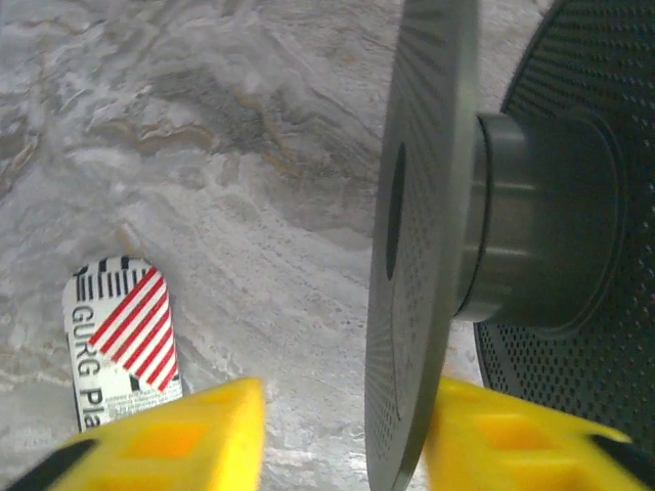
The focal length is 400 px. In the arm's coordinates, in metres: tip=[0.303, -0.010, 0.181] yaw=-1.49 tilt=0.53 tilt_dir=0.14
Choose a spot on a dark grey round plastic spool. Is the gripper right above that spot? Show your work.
Dark grey round plastic spool: at (551, 292)
Going straight down, the gripper lands at: (347, 320)
Offset right in the picture ≈ 0.059 m
Offset up in the picture ≈ 0.023 m
Picture right, in the arm's axes = (cos(yaw), sin(yaw)) = (cos(-1.49), sin(-1.49)) = (0.081, -0.997)
Picture up, in the arm's axes = (-sin(yaw), cos(yaw)) = (0.997, 0.081)
Move = offset right × picture right + offset up × picture up = 0.059 × (0.081, -0.997) + 0.023 × (0.997, 0.081) = (0.028, -0.057) m
Goal = tip + move = (0.303, -0.010) + (0.028, -0.057) = (0.331, -0.067) m
Length of the move = √(0.028² + (-0.057)²) = 0.064 m
Lined up (within 0.02 m)? 0.064 ≥ 0.02, so no
